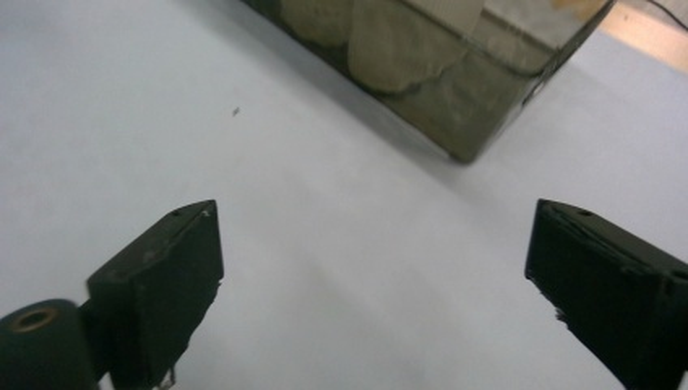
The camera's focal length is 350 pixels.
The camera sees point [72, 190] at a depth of 0.199 m.
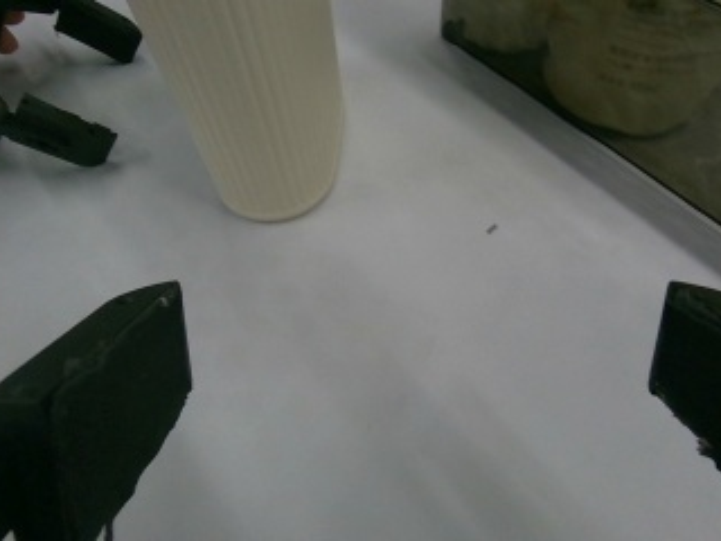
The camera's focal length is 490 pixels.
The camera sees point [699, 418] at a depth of 0.076 m.
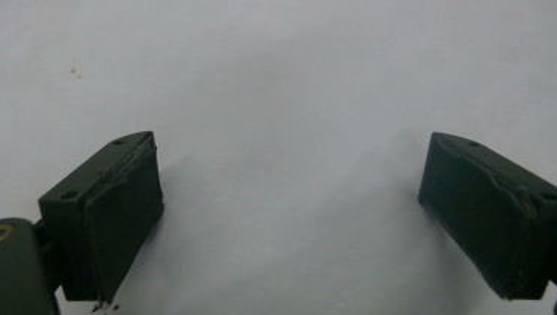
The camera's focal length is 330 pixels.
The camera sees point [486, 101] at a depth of 0.123 m.
